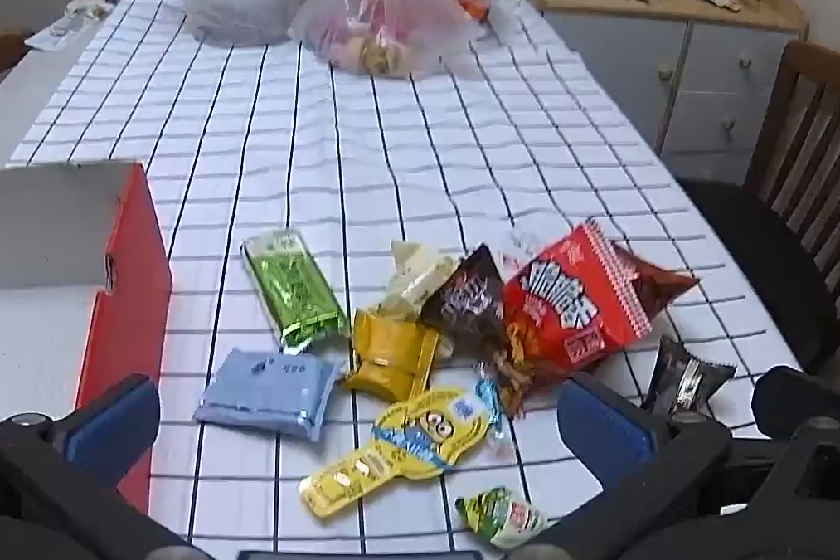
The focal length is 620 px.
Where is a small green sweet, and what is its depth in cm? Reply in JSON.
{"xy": [502, 517], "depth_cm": 30.2}
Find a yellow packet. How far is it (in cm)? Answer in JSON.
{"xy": [392, 355], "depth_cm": 38.2}
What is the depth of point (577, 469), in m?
0.340
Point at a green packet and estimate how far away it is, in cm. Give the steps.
Location: (294, 286)
Edges: (267, 308), (327, 282)
Size in the image = √((327 − 267)² + (308 − 282)²) = 65 px
Physical size ≈ 4.7 cm
Distance = focal length × physical size ÷ size in the image = 620 × 4.7 ÷ 65 = 44.8 cm
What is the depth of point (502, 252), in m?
0.465
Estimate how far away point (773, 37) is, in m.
0.954
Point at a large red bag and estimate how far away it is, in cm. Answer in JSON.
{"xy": [575, 305], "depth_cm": 36.1}
